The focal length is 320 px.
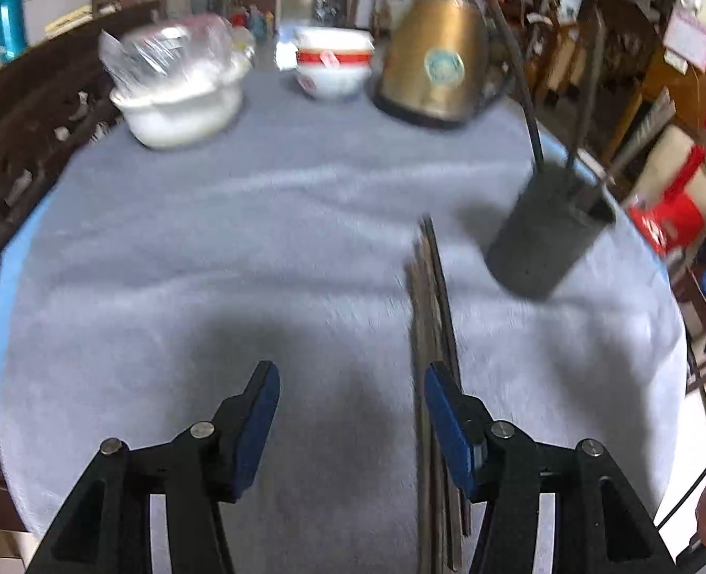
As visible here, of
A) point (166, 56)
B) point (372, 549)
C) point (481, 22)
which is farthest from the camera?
point (481, 22)

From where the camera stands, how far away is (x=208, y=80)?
26.3 centimetres

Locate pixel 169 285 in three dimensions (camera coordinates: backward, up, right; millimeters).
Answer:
(-217, 1, -139)

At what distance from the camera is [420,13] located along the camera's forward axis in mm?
296

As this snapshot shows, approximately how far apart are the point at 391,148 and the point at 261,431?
351mm

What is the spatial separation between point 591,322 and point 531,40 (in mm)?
4683

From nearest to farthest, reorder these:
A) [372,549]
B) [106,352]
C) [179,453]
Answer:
[179,453], [372,549], [106,352]

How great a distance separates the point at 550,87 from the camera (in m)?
2.186

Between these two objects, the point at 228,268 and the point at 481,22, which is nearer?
the point at 228,268

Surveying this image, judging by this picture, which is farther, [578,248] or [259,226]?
[259,226]

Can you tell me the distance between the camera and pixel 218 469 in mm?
65

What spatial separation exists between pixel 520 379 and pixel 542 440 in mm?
50

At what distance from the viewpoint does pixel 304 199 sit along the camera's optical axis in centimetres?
28.9

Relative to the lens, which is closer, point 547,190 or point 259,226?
point 547,190

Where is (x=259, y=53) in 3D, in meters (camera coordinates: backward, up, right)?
(-2.422, 2.266, -0.900)

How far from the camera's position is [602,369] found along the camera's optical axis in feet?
0.711

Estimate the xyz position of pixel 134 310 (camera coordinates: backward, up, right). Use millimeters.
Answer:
(-201, -18, -164)

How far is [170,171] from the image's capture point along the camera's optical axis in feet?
0.980

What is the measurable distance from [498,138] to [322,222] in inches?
13.96

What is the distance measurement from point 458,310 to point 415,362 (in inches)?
2.21

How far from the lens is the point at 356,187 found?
306 mm

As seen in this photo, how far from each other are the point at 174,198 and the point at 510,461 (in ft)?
1.073

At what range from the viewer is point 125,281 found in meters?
0.213
